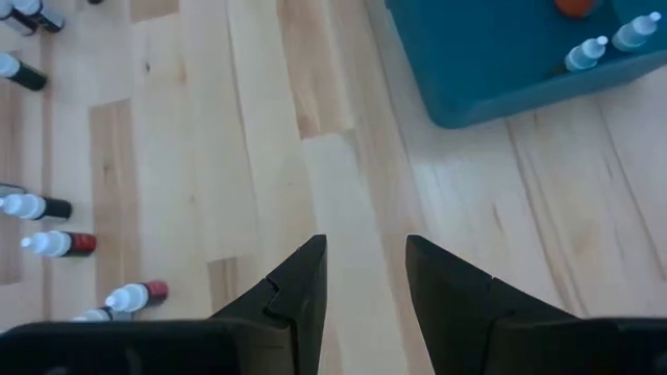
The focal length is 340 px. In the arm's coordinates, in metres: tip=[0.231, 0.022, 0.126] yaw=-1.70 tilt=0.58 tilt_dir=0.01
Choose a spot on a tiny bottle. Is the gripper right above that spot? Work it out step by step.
Tiny bottle: pixel (17, 71)
Spot straight below the gripper: (365, 256)
Error right in the image ≈ -0.284 m
Error up in the image ≈ 0.147 m
Image right, in the arm's axes = (cos(yaw), sin(yaw)) = (cos(-1.70), sin(-1.70)) = (-0.129, -0.992)
Image up, in the arm's axes = (-sin(yaw), cos(yaw)) = (0.992, -0.129)
Move = error right × image right + error up × image up = -0.284 × (-0.129, -0.992) + 0.147 × (0.992, -0.129) = (0.182, 0.263) m
New position = tip + move = (0.231, 0.022) + (0.182, 0.263) = (0.413, 0.285) m
Length of the move = √(0.182² + 0.263²) = 0.320 m
Lined up (within 0.02 m)? 0.320 ≥ 0.02, so no
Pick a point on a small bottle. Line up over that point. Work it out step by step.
Small bottle: pixel (132, 297)
Spot straight below the gripper: (365, 256)
Error right in the image ≈ -0.152 m
Error up in the image ≈ -0.029 m
Image right, in the arm's axes = (cos(yaw), sin(yaw)) = (cos(-1.70), sin(-1.70)) = (-0.129, -0.992)
Image up, in the arm's axes = (-sin(yaw), cos(yaw)) = (0.992, -0.129)
Move = error right × image right + error up × image up = -0.152 × (-0.129, -0.992) + (-0.029) × (0.992, -0.129) = (-0.009, 0.155) m
New position = tip + move = (0.231, 0.022) + (-0.009, 0.155) = (0.222, 0.177) m
Length of the move = √((-0.009)² + 0.155²) = 0.155 m
Already lined up (within 0.02 m)? 0.155 ≥ 0.02, so no
